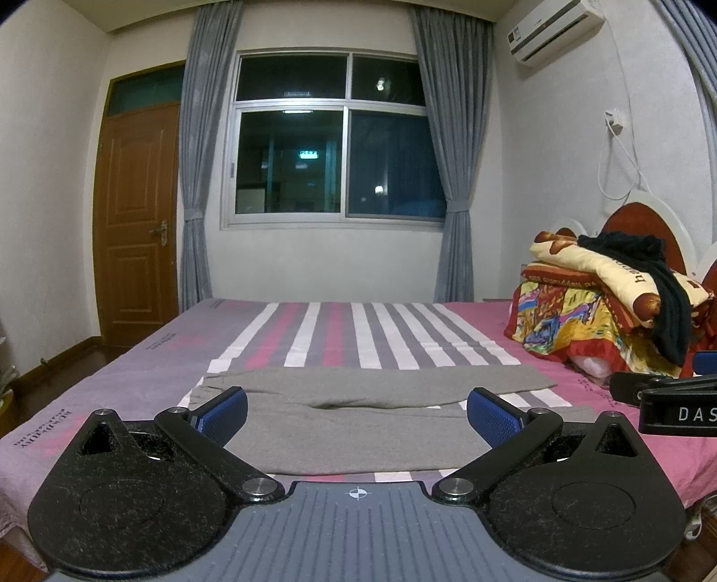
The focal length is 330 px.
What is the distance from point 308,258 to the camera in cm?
225.7

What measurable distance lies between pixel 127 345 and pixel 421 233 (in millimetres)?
2355

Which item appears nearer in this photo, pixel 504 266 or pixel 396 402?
pixel 396 402

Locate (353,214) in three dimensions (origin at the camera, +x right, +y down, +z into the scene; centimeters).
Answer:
(-4.2, -66.7, 232.9)

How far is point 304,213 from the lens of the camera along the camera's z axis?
2249 millimetres

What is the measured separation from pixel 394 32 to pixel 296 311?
2.350 m

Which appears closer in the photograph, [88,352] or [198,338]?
[198,338]

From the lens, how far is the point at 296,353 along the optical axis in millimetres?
996

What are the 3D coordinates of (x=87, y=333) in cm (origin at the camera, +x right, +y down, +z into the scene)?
(-207.2, 19.6, 193.7)

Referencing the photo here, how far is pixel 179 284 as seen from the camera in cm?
204.6

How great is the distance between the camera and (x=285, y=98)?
2.071 meters

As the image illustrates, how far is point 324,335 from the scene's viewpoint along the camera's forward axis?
3.854 feet

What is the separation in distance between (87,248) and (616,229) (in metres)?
3.213

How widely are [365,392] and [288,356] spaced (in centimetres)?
30.8

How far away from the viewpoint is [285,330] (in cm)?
120.5

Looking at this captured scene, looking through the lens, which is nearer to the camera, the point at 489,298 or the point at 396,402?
the point at 396,402

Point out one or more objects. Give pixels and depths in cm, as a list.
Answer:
- wooden door (135, 224): 190.4 cm
- striped bed (341, 327): 128.2 cm

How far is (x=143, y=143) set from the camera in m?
1.784
